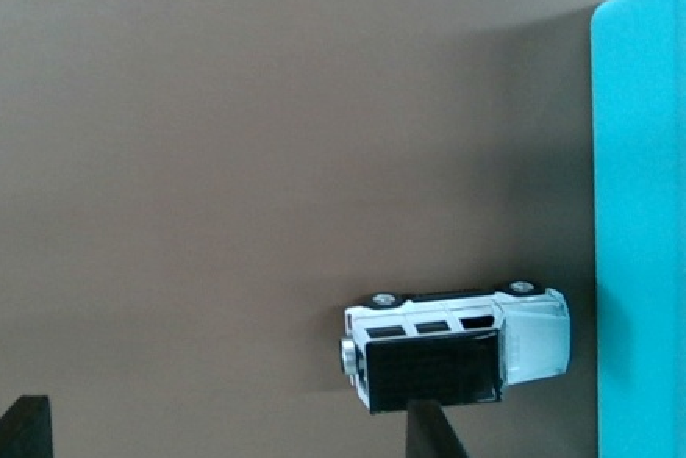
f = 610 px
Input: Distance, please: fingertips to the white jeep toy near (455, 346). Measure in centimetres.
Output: 18.6 cm.
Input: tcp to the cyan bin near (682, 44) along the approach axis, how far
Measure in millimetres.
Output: 59 mm ahead.
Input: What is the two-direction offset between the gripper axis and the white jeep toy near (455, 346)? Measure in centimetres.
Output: Shift 10.7 cm to the right and 3.8 cm down.
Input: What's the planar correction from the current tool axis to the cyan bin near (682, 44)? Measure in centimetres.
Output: The sideways and vertical offset from the gripper's axis to the cyan bin near (682, 44) is 15.5 cm to the right and 10.5 cm up.
